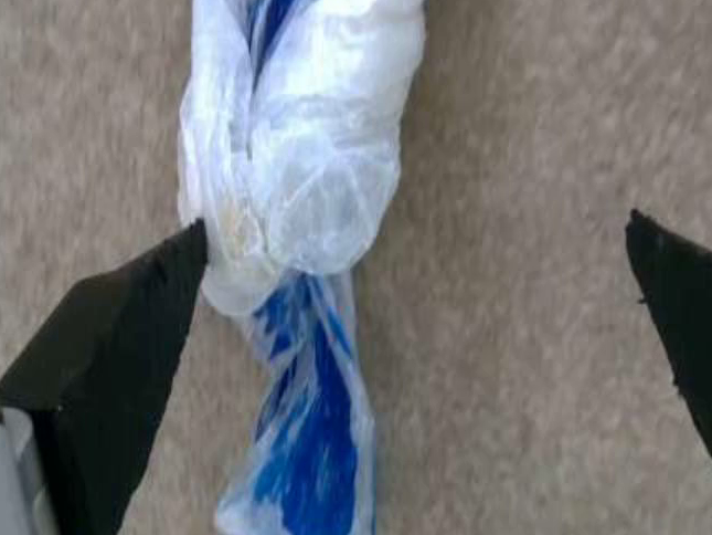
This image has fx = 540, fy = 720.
how far is it point (474, 354) to point (206, 521)
[A] 8.8 cm
[B] 15.1 cm
[C] 26.1 cm
[A] 8.8 cm
How far away does point (418, 347) sit from the point where this was shot?
[A] 2.1 cm
[B] 14.0 cm
[C] 7.4 cm
[D] 3.9 cm
[B] 14.0 cm
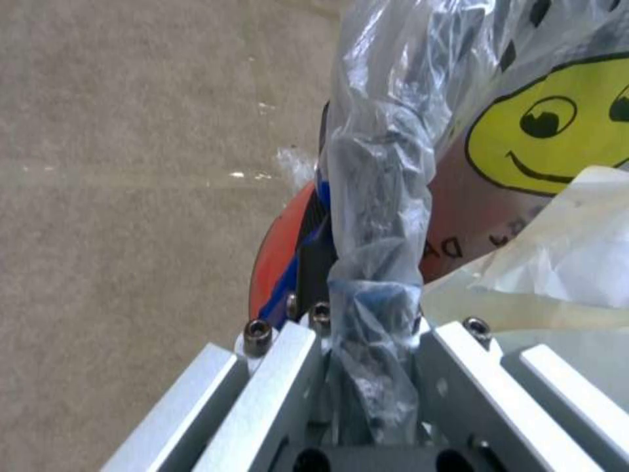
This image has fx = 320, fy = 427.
how far is it point (275, 379) to point (86, 448)
[A] 64.7 cm
[B] 44.4 cm
[B] 44.4 cm
How far away does point (86, 448) sit from the point where this was shot?
[A] 38.5 cm
[B] 22.4 cm
[A] 38.5 cm
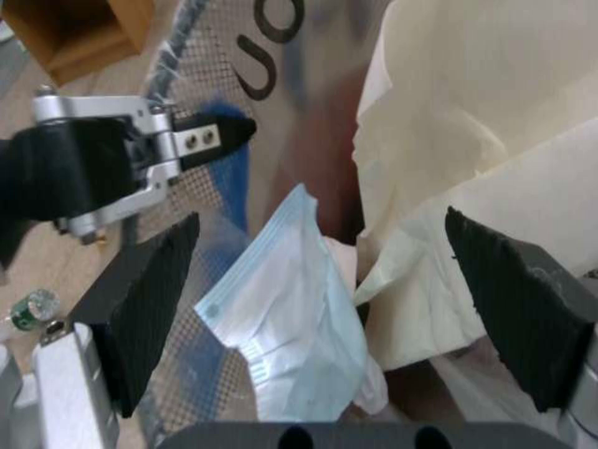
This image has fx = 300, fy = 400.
how far is it point (48, 22) to point (133, 25)
[A] 18.4 cm
[B] 10.0 cm
[C] 34.1 cm
[C] 34.1 cm
How far away does point (94, 75) sit from the point where this was shot?
[A] 254.4 cm
[B] 63.9 cm
[C] 507.8 cm
[D] 127.5 cm
[D] 127.5 cm
